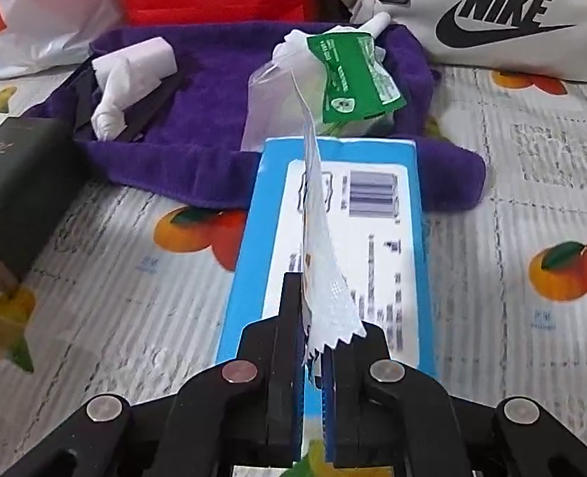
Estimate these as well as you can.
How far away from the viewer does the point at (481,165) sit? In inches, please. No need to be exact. 11 inches.
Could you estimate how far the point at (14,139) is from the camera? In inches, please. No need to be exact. 11 inches.
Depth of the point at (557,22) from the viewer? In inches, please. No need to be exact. 13 inches.
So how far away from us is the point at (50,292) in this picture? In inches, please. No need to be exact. 10 inches.
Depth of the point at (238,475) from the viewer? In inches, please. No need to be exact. 7 inches.
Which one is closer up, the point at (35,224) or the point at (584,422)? The point at (584,422).
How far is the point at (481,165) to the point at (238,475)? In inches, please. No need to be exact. 10 inches.
